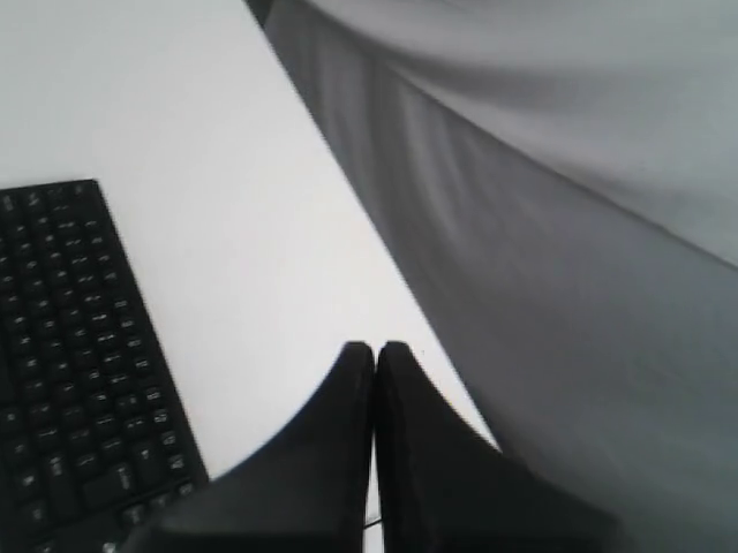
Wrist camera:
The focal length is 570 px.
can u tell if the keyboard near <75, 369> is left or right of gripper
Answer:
left
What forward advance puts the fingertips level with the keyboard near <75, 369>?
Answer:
29.0 centimetres
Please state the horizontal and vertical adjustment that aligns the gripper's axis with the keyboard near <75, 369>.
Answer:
22.7 centimetres left and 16.8 centimetres down
